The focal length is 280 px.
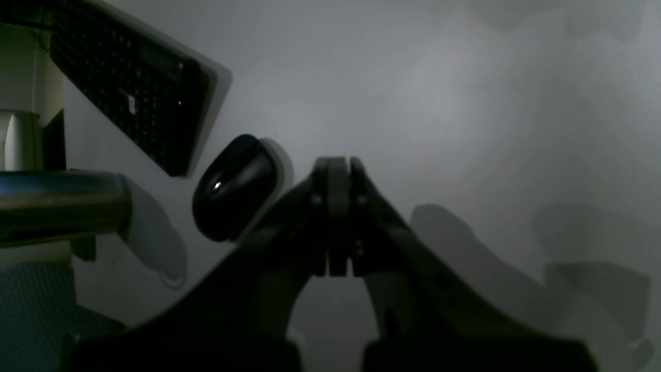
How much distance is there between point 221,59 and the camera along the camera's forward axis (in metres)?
0.283

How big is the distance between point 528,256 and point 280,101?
21.4cm

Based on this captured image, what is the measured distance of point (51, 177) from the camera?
0.336 meters

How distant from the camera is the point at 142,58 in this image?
289 millimetres

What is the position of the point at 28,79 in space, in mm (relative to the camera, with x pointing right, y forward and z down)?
(-2256, 2005, -805)

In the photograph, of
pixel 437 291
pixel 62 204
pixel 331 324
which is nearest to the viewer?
pixel 437 291

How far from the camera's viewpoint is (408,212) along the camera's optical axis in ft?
0.634

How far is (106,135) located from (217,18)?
289 millimetres

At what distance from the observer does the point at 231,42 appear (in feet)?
0.900

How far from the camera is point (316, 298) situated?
0.238 m

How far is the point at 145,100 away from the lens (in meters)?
0.300

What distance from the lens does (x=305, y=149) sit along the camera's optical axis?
23.5 centimetres

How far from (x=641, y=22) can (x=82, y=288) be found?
2.591 feet

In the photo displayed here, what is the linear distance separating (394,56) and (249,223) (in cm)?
19.1

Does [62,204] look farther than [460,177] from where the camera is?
Yes

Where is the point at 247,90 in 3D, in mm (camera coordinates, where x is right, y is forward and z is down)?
(-84, 266, -93)

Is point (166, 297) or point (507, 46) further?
point (166, 297)

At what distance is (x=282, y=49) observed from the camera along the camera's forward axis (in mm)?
243

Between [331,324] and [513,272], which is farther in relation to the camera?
[331,324]

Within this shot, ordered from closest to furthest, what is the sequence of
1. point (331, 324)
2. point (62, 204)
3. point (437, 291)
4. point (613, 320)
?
1. point (437, 291)
2. point (613, 320)
3. point (331, 324)
4. point (62, 204)

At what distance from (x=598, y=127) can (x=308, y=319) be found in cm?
23.8

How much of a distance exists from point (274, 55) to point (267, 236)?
0.217m

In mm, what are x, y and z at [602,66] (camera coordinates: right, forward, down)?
(135, 139, -62)
